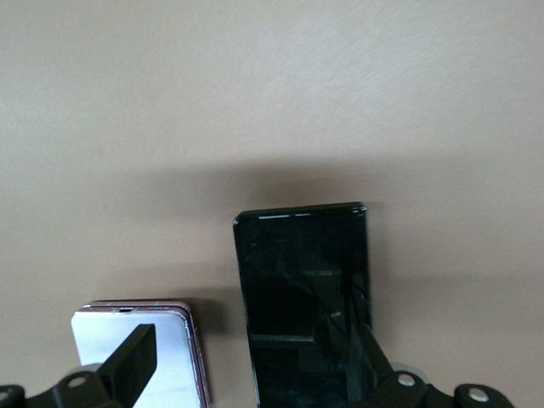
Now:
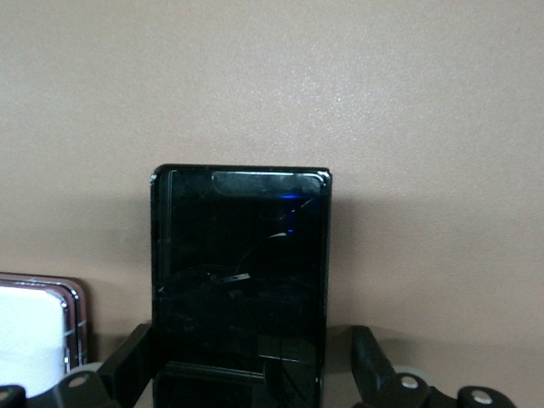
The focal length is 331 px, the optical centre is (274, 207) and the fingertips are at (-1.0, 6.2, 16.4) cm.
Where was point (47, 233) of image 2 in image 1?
[160, 269]
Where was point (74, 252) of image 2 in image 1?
[181, 280]
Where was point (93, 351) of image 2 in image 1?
[204, 344]
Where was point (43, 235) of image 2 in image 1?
[158, 271]
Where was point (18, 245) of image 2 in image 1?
[141, 279]
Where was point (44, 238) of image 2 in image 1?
[159, 273]
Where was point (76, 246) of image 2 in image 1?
[182, 276]
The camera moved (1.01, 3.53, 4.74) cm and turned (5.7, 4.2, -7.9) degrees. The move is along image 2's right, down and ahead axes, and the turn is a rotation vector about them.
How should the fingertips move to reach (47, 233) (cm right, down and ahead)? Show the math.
Match in image 1: (160, 269)
Lens distortion: small
Corrected for the turn = (160, 269) rotated by (-5.7, -4.2, 7.9) degrees = (119, 287)
Shift in x = 119 - 47 = 72 px
Pixels from centre = 119 - 274 = -155 px
Depth = (focal length · move right - pixels from centre · move ahead) / shift = (331 · 1.01 - (-155) · 4.74) / 72 = (334.31 - (-734.7)) / 72 = 1069.01 / 72 = 14.8 cm
Right of the camera ≈ -10.3 cm
Down from the camera ≈ 1.2 cm
From the fingertips = (right, down, depth) - fingertips = (-10.3, 1.2, 14.8) - (-1.0, 6.2, 16.4) = (-9.3, -5.0, -1.6) cm
Between the fingers? no
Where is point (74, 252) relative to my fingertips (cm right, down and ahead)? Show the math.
Match in image 1: (181, 280)
Lens distortion: small
Corrected for the turn = (181, 280) rotated by (-5.7, -4.2, 7.9) degrees = (139, 302)
Shift in x = 139 - 74 = 65 px
Pixels from centre = 139 - 274 = -135 px
Depth = (focal length · move right - pixels from centre · move ahead) / shift = (331 · 1.01 - (-135) · 4.74) / 65 = (334.31 - (-639.9)) / 65 = 974.21 / 65 = 15.0 cm
Right of the camera = (x - centre x) · depth / focal length = (74 - 274) · 15.0 / 331 = -9.1 cm
Down from the camera = (y - centre y) · depth / focal length = (252 - 207) · 15.0 / 331 = 2.0 cm
From the fingertips = (right, down, depth) - fingertips = (-9.1, 2.0, 15.0) - (-1.0, 6.2, 16.4) = (-8.1, -4.2, -1.4) cm
Between the fingers? no
